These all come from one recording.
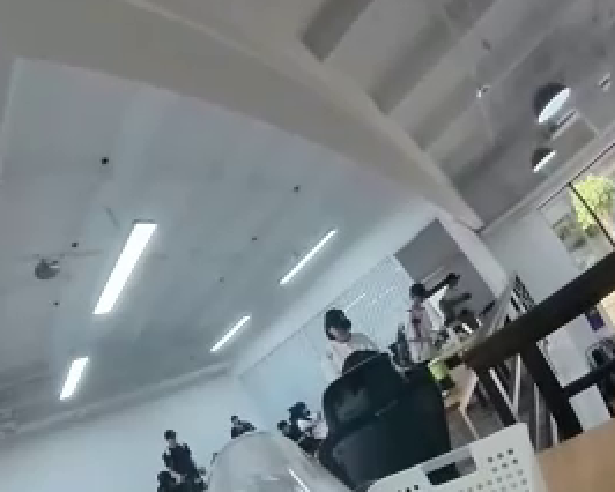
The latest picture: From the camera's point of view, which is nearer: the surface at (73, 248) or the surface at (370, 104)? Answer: the surface at (73, 248)
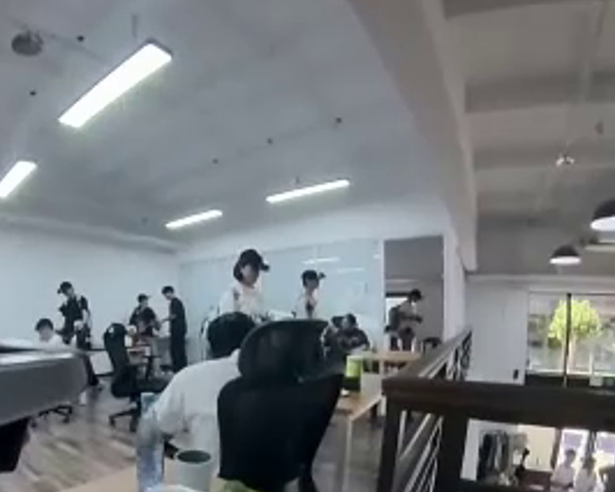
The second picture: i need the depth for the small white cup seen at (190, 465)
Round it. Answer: about 2ft
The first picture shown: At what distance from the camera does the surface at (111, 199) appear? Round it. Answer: about 10ft
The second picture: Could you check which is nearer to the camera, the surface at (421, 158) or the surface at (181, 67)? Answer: the surface at (181, 67)
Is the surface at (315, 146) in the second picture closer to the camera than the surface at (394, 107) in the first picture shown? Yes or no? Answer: no
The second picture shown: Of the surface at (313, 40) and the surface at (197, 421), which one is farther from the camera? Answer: the surface at (313, 40)
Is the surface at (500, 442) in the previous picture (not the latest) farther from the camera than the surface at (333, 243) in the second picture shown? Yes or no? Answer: no
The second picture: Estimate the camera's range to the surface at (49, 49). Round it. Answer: about 8ft
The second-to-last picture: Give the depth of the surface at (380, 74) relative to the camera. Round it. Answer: about 14ft
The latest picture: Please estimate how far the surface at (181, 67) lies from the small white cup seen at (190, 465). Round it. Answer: about 12ft
